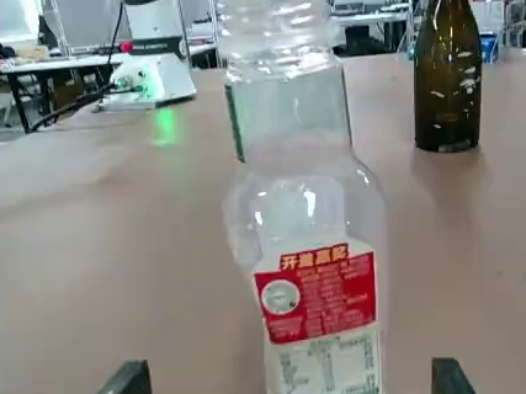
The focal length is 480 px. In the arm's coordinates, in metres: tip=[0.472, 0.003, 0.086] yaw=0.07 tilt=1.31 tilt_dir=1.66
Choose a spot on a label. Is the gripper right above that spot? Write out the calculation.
Label: pixel (318, 302)
Where the gripper would land: below the image
Offset right in the image: about 0.008 m
Offset up in the image: about 0.013 m
Image right, in the arm's axes = (cos(yaw), sin(yaw)) = (cos(0.07), sin(0.07)) = (0.998, 0.070)
Image up, in the arm's axes = (-sin(yaw), cos(yaw)) = (-0.070, 0.998)
Move = offset right * image right + offset up * image up = 0.008 * (0.998, 0.070) + 0.013 * (-0.070, 0.998) = (0.007, 0.014) m
New position = tip + move = (0.472, 0.003) + (0.007, 0.014) = (0.479, 0.017) m
Distance to move = sqrt(0.007^2 + 0.014^2) = 0.016 m
Lined up (within 0.02 m)? 0.016 < 0.02, so yes
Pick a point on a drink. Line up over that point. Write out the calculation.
Drink: pixel (304, 207)
Where the gripper would land: below the image
Offset right in the image: about 0.006 m
Offset up in the image: about 0.018 m
Image right, in the arm's axes = (cos(yaw), sin(yaw)) = (cos(0.07), sin(0.07)) = (0.998, 0.070)
Image up, in the arm's axes = (-sin(yaw), cos(yaw)) = (-0.070, 0.998)
Move = offset right * image right + offset up * image up = 0.006 * (0.998, 0.070) + 0.018 * (-0.070, 0.998) = (0.005, 0.018) m
New position = tip + move = (0.472, 0.003) + (0.005, 0.018) = (0.477, 0.021) m
Distance to move = sqrt(0.005^2 + 0.018^2) = 0.019 m
Already lined up (within 0.02 m)? 0.019 < 0.02, so yes
